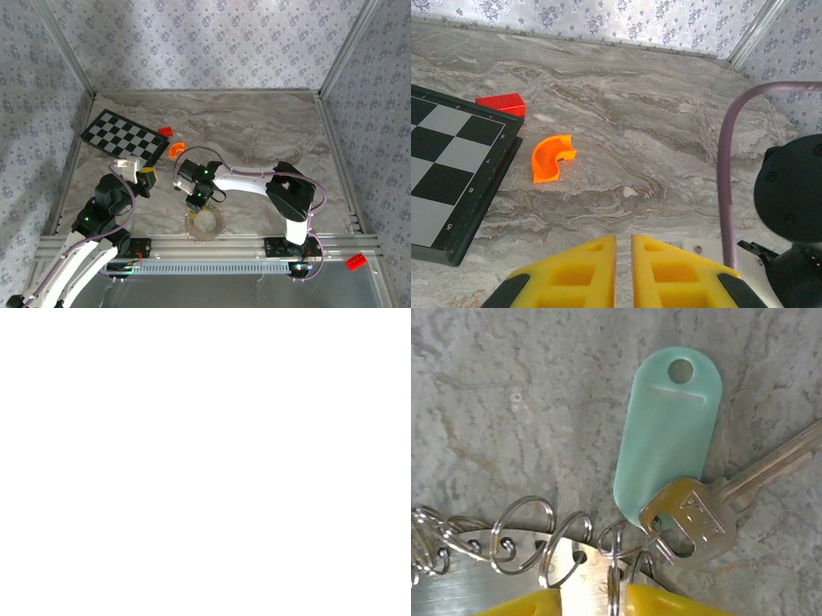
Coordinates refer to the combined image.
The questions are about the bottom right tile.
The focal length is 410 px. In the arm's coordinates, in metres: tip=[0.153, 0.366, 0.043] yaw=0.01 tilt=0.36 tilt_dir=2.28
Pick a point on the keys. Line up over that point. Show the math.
Keys: pixel (711, 516)
Going straight down, the gripper lands at: (615, 557)
Gap right in the image ≈ 0.026 m
Gap up in the image ≈ 0.015 m
Image right, in the arm's axes = (cos(yaw), sin(yaw)) = (cos(0.01), sin(0.01)) = (1.000, 0.010)
Image up, in the arm's axes = (-sin(yaw), cos(yaw)) = (-0.010, 1.000)
Move = gap right * image right + gap up * image up = 0.026 * (1.000, 0.010) + 0.015 * (-0.010, 1.000) = (0.026, 0.015) m
Goal = tip + move = (0.153, 0.366) + (0.026, 0.015) = (0.179, 0.381) m
Distance to move = sqrt(0.026^2 + 0.015^2) = 0.030 m
Lined up before the move (within 0.02 m)? 0.030 >= 0.02, so no
